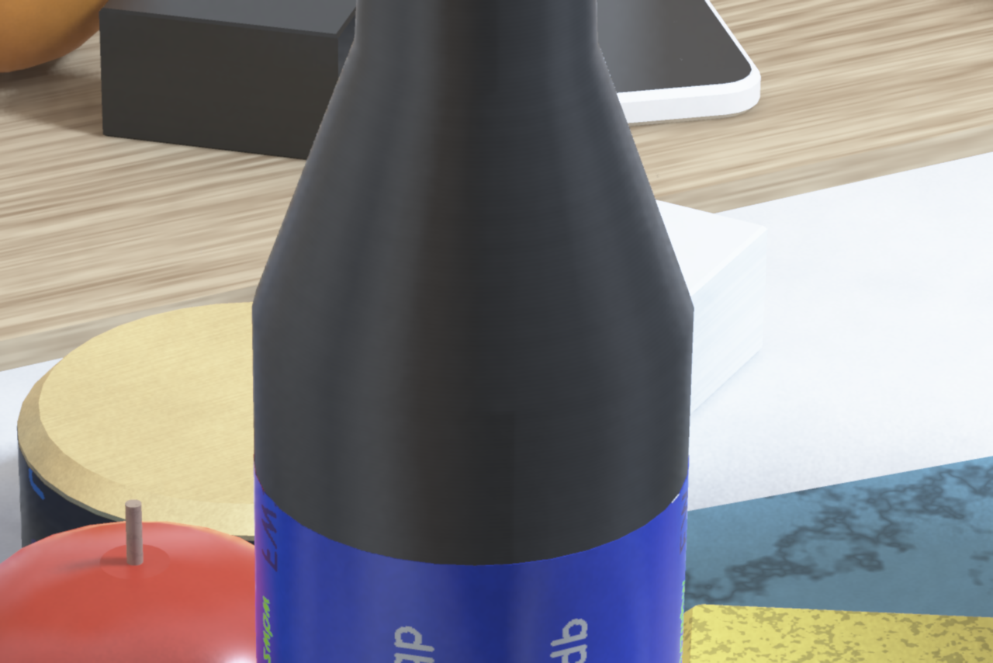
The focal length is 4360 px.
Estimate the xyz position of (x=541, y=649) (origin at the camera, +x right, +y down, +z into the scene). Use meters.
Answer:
(0.006, 0.042, 0.583)

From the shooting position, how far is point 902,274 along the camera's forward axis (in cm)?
91.4

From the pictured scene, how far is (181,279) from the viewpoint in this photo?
892 millimetres

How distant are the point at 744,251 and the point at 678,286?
0.911 ft

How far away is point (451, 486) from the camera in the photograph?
1.870 ft

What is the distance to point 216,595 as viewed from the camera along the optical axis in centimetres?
66.1

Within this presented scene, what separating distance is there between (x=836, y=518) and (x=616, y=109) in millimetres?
259

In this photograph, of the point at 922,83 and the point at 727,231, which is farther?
the point at 922,83

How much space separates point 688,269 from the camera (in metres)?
0.85

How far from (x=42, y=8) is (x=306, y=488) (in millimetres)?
390

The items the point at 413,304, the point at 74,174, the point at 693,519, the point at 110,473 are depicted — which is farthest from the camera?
the point at 74,174

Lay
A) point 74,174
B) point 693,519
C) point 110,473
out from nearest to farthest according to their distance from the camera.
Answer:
point 110,473 → point 693,519 → point 74,174

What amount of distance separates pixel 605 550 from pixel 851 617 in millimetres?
146

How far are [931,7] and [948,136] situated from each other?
0.07m

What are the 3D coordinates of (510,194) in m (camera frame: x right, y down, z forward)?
(0.002, -0.018, 0.562)

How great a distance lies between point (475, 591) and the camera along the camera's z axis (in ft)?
1.89

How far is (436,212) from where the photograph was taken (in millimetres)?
562

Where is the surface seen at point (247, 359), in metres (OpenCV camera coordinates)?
(-0.046, 0.005, 0.799)

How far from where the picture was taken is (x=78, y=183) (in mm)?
932

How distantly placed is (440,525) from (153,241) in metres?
0.34

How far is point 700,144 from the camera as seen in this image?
954 mm

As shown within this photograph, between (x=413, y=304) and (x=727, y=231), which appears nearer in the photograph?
(x=413, y=304)
